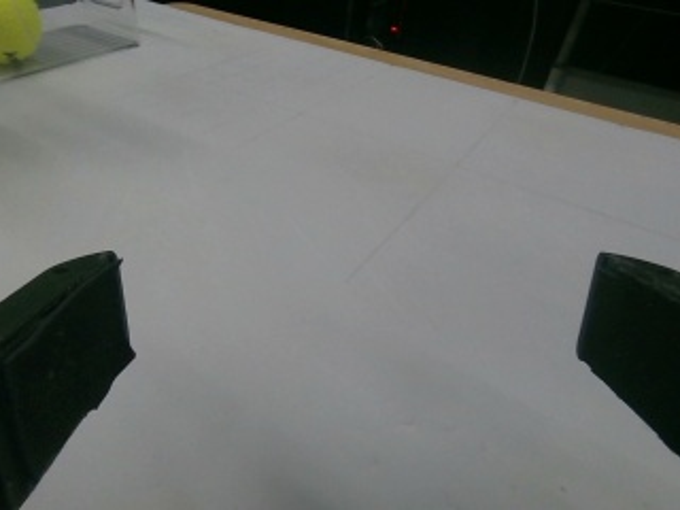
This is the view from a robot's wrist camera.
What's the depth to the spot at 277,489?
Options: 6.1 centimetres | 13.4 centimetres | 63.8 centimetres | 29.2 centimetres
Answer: 13.4 centimetres
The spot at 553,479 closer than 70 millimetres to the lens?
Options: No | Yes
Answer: No
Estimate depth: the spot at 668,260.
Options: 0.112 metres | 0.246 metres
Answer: 0.246 metres
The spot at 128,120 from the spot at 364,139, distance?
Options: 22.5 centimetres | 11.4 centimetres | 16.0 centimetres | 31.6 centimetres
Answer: 16.0 centimetres
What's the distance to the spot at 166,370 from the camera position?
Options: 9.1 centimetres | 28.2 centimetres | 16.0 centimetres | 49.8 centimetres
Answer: 16.0 centimetres
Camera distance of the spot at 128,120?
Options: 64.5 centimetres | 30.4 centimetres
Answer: 30.4 centimetres
